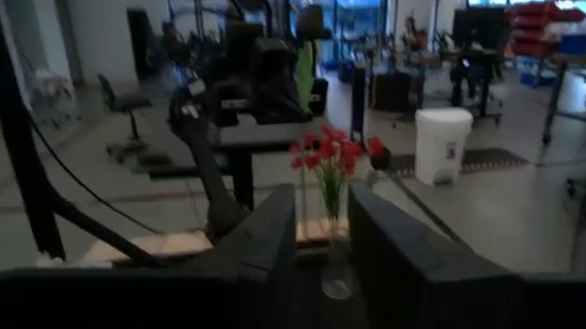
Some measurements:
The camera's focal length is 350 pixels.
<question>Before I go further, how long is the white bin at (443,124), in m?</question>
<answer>About 0.67 metres, I think.</answer>
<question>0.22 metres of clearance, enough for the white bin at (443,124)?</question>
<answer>No</answer>
